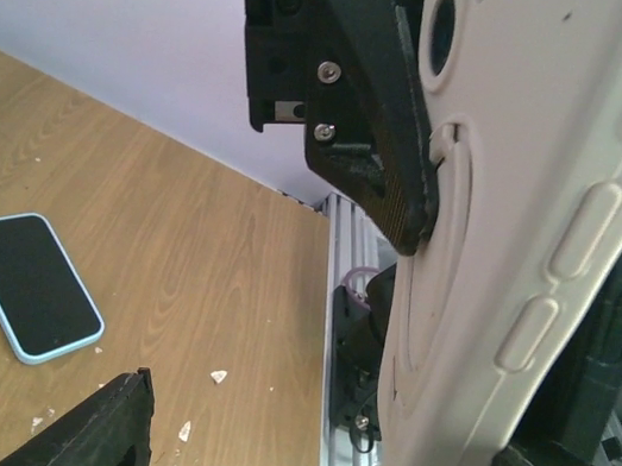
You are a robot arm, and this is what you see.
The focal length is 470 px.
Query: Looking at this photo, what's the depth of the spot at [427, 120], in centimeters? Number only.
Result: 10.5
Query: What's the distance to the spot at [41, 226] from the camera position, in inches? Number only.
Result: 17.5
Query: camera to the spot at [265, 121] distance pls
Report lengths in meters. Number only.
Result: 0.177
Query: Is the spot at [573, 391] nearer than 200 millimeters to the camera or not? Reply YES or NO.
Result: YES
